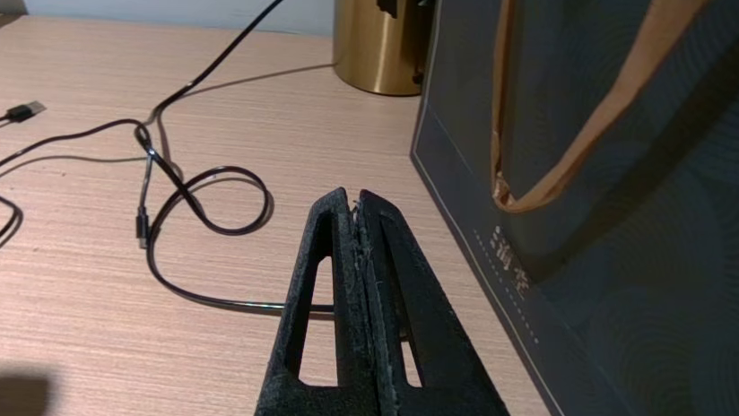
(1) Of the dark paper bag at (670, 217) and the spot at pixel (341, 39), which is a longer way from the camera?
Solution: the spot at pixel (341, 39)
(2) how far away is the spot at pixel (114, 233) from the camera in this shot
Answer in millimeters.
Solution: 388 mm
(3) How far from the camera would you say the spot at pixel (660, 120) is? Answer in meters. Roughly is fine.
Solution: 0.22 m
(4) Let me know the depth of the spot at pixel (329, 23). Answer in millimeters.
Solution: 635 mm
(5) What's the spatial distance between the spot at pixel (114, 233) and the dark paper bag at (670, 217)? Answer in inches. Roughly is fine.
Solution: 13 in
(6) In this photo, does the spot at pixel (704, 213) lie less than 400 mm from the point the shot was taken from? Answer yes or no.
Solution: yes
